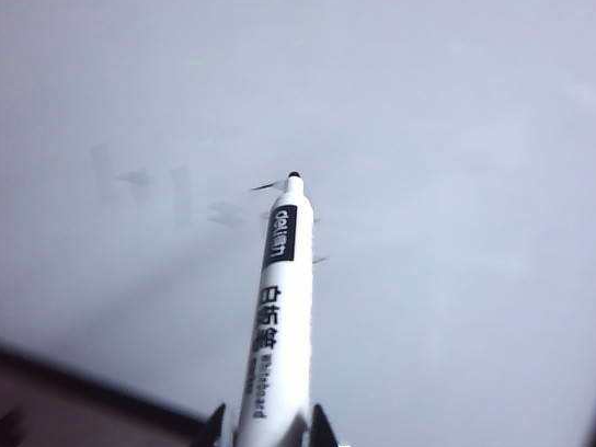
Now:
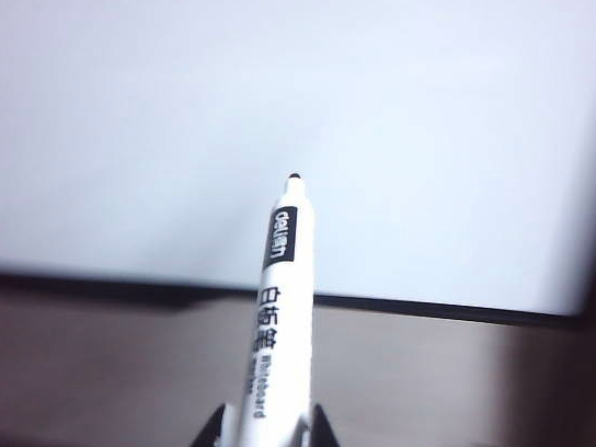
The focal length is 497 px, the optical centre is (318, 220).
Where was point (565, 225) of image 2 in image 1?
out of view
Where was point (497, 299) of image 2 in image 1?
out of view
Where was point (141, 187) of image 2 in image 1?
hidden
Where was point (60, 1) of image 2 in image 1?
[239, 258]
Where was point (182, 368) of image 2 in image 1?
out of view
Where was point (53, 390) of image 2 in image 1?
out of view
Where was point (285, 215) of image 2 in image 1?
moved
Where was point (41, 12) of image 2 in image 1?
[223, 259]
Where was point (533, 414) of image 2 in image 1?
out of view
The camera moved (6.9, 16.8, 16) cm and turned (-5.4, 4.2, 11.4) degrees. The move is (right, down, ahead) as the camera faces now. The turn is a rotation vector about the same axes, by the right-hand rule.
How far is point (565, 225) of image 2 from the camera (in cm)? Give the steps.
In image 1: out of view, so can't triangulate
Depth ~ 36.1 cm
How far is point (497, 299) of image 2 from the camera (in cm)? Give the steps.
In image 1: out of view, so can't triangulate
Depth ~ 40.9 cm
